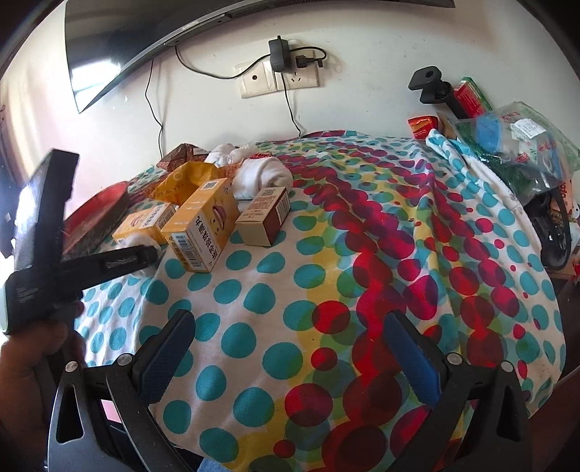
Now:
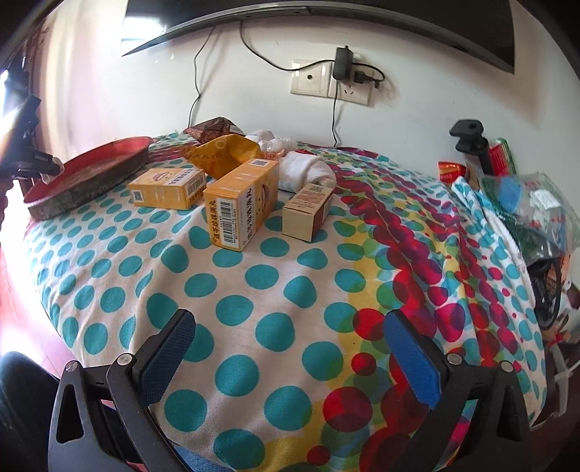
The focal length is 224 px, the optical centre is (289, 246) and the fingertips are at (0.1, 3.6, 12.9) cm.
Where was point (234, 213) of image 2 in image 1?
[189, 242]
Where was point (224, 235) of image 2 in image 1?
[191, 262]
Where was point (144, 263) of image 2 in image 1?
[136, 302]
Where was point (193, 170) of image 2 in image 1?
[162, 206]
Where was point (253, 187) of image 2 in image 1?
[202, 214]
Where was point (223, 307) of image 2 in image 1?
[198, 326]
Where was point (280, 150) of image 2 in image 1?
[240, 160]
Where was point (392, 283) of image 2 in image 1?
[352, 269]
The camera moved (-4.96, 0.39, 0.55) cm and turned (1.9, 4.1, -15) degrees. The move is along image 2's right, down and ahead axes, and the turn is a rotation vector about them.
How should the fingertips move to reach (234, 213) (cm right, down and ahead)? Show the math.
Match in image 1: (189, 242)
Lens distortion: too large to triangulate
Depth by eye ≈ 15.5 cm
Right of the camera = (x − centre x) × depth / focal length = (234 − 289) × 15.5 / 224 = -3.8 cm
Down from the camera = (y − centre y) × depth / focal length = (213 − 246) × 15.5 / 224 = -2.3 cm
Offset = (right, down, depth) − fingertips = (-3.8, -2.3, 15.5) − (0.1, 3.6, 12.9) = (-3.9, -5.9, 2.6) cm
Between the fingers? no
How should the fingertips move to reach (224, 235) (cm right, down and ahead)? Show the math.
Match in image 1: (191, 262)
Lens distortion: too large to triangulate
Depth by eye ≈ 17.1 cm
Right of the camera = (x − centre x) × depth / focal length = (224 − 289) × 17.1 / 224 = -5.0 cm
Down from the camera = (y − centre y) × depth / focal length = (235 − 246) × 17.1 / 224 = -0.8 cm
Offset = (right, down, depth) − fingertips = (-5.0, -0.8, 17.1) − (0.1, 3.6, 12.9) = (-5.1, -4.4, 4.2) cm
Between the fingers? no
